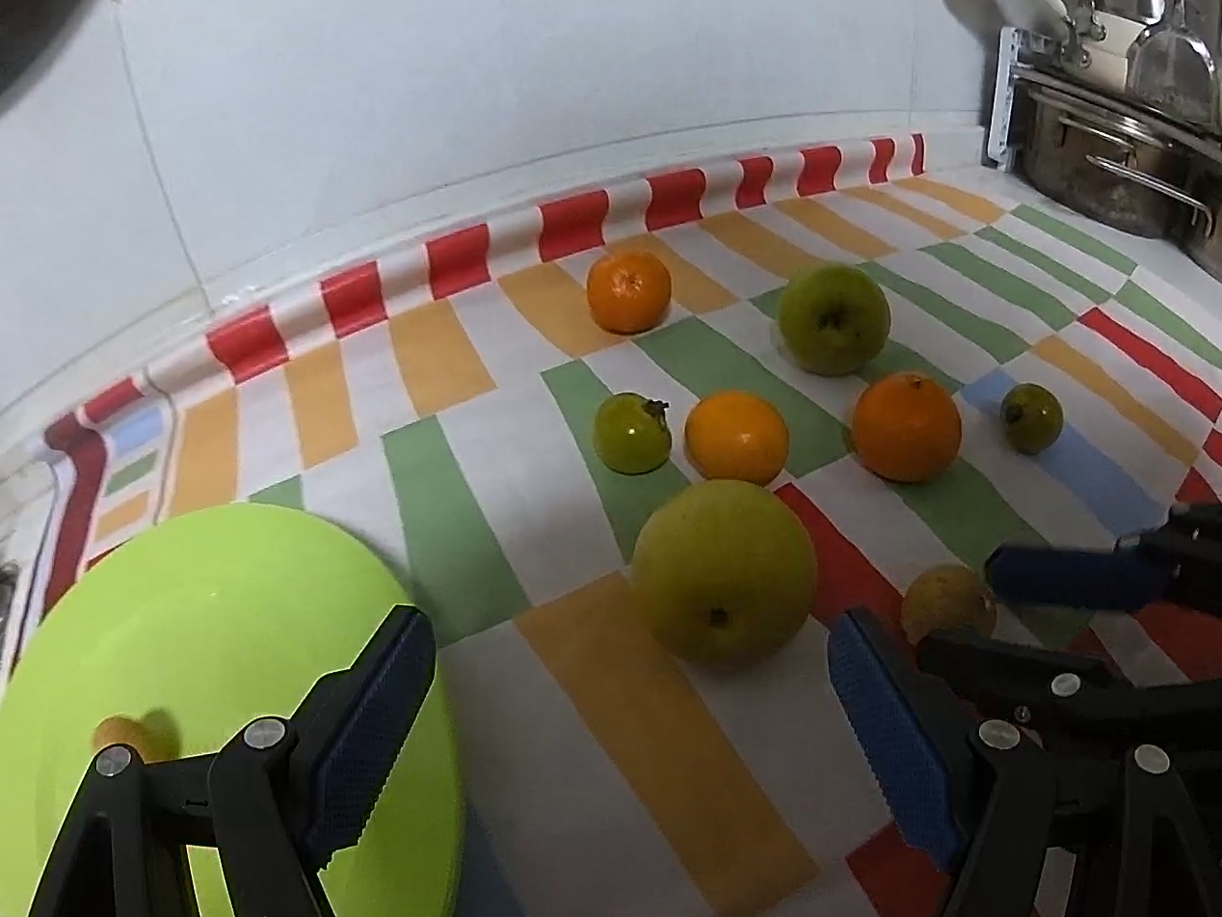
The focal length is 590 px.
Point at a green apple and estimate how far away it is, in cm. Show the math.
Position in the image: (721, 560)
Edge pixels: (650, 631), (798, 518)
Size in pixels = sqrt((798 - 650)**2 + (631 - 518)**2) = 186 px
True size ~ 4.7 cm
Depth = focal length * true size / size in pixels = 590 * 4.7 / 186 = 14.9 cm
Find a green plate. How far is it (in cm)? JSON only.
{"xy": [206, 626], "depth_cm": 16.8}
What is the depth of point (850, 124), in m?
0.421
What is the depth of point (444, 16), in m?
0.249
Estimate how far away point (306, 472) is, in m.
0.233
